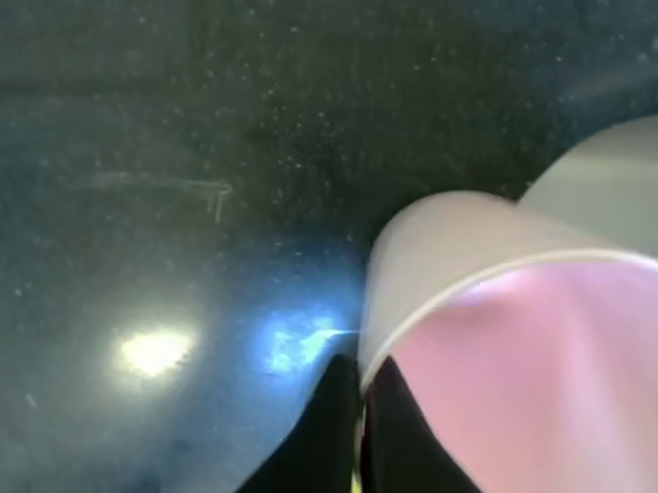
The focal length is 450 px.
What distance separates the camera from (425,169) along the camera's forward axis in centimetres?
16.3

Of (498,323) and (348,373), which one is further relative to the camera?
(498,323)

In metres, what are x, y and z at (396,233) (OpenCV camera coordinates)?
(0.023, -0.004, 0.147)

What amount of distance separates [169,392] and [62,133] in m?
0.097

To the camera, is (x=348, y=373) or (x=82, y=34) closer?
(x=348, y=373)

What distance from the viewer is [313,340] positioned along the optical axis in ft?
0.551

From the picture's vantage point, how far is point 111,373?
0.528ft

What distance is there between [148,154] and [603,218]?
0.553ft

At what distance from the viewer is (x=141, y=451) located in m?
0.167

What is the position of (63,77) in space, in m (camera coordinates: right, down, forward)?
(-0.085, -0.055, 0.144)

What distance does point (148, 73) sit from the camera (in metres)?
0.147

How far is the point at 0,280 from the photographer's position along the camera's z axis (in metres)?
0.151

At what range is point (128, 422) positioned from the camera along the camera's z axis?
164mm

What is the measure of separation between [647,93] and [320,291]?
14.9 centimetres

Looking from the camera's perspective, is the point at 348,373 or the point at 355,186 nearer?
the point at 348,373

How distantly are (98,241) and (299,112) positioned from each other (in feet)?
0.270

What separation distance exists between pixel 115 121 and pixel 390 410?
0.426 ft

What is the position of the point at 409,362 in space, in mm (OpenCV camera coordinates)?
(24, 35, 133)

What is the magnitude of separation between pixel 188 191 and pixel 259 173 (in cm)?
2.5

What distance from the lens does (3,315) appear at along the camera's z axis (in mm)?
153

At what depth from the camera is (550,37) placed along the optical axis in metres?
0.162
